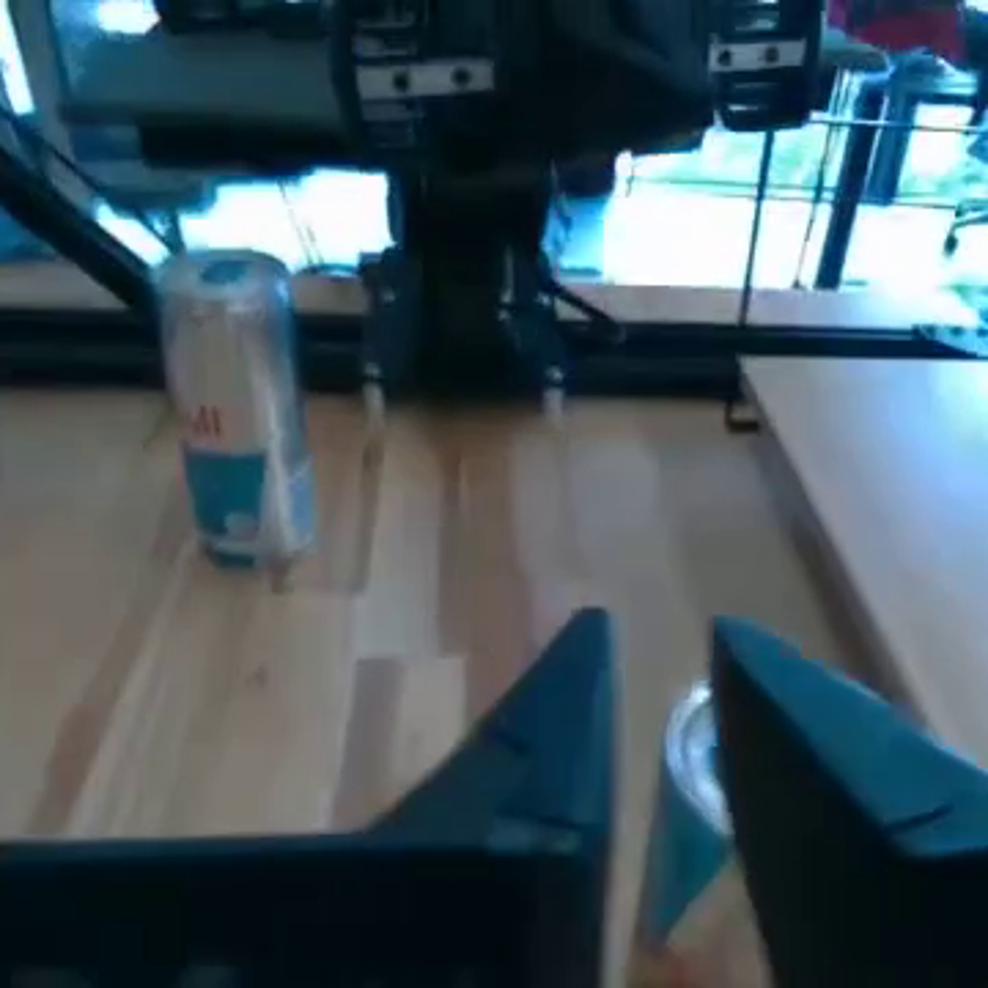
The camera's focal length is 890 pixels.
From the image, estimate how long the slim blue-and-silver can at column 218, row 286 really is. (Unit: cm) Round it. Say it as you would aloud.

fourteen centimetres

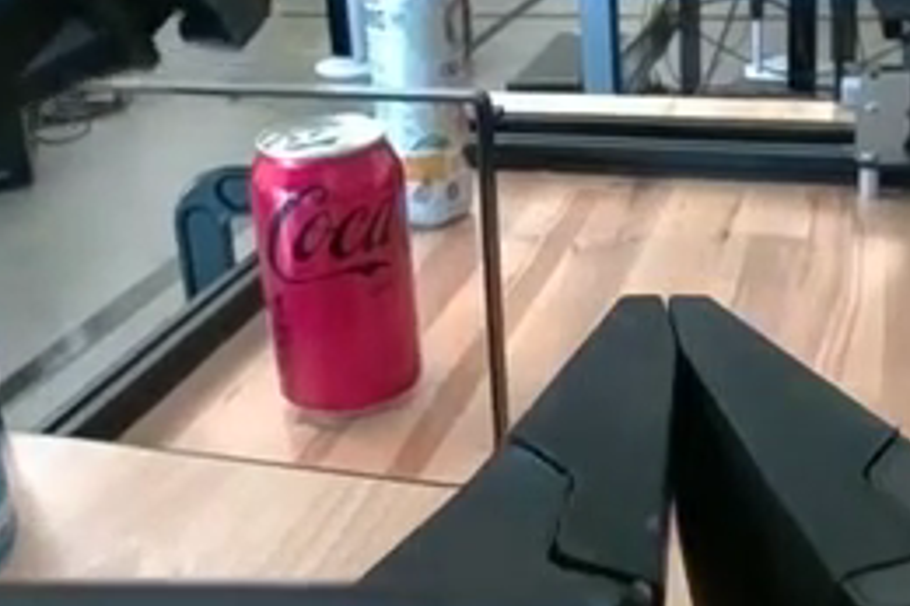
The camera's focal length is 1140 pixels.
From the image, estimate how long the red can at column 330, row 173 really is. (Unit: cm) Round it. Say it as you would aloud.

thirteen centimetres

